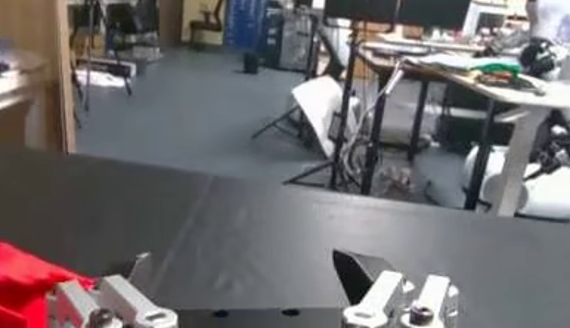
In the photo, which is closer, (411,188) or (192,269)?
(192,269)

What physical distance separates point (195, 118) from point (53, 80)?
2.60 meters

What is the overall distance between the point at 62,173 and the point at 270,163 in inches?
96.20

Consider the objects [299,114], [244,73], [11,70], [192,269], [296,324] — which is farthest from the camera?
[244,73]

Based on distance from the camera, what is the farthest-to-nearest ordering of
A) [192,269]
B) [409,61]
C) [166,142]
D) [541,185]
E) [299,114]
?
[299,114] → [166,142] → [541,185] → [409,61] → [192,269]

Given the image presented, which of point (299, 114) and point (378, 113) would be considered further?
point (299, 114)

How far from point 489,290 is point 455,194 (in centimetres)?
254.8

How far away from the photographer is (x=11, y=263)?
0.31 metres

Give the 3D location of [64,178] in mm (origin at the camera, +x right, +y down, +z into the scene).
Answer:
(-267, 17, 560)

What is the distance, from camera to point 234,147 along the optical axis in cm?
323.3

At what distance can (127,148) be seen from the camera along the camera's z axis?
2.97 meters

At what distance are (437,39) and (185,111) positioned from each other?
6.473 ft

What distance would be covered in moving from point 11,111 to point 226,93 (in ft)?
11.54

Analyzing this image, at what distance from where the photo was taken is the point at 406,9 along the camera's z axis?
12.512ft

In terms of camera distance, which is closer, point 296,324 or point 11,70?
point 296,324

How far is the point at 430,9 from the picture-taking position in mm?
3795

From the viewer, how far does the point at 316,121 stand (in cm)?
320.7

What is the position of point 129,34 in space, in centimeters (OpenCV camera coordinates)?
(-194.4, -161.2, 583.1)

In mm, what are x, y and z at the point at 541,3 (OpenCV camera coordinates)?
(1230, -779, 2498)

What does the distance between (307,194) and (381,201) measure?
0.09 m

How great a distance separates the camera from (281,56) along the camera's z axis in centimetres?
637.8

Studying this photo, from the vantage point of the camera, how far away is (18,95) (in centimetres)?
105.5

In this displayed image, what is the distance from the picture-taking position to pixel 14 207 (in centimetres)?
47.6
